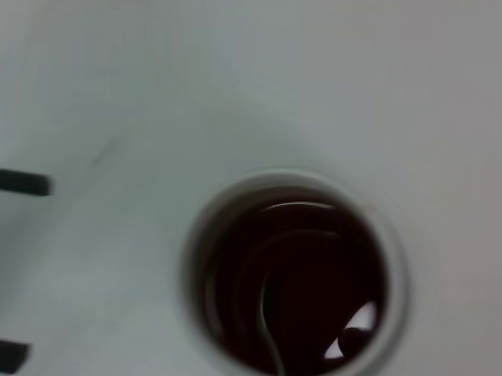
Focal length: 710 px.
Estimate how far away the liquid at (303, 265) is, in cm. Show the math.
Actual size ≈ 8.5 cm
Edge pixels: (252, 368), (336, 201)
Apparent size = √((336 - 252)² + (368 - 201)²) = 187 px
Distance from the camera = focal length · actual size / apparent size = 710 · 8.5 / 187 = 32.3 cm
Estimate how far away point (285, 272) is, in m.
0.33
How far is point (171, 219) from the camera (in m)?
0.35
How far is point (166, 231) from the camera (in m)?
0.35
